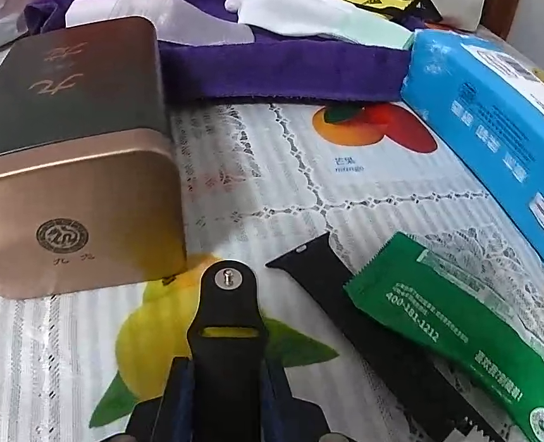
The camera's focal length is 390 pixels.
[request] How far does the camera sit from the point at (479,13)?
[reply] 45.2 cm
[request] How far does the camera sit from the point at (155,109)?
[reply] 11.6 cm
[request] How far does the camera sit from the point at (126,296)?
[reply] 13.7 cm
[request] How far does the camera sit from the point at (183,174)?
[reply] 18.5 cm
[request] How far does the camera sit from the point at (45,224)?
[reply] 10.6 cm
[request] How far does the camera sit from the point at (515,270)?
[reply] 17.1 cm
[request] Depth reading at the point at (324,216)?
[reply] 17.6 cm
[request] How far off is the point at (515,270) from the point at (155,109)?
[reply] 18.1 cm
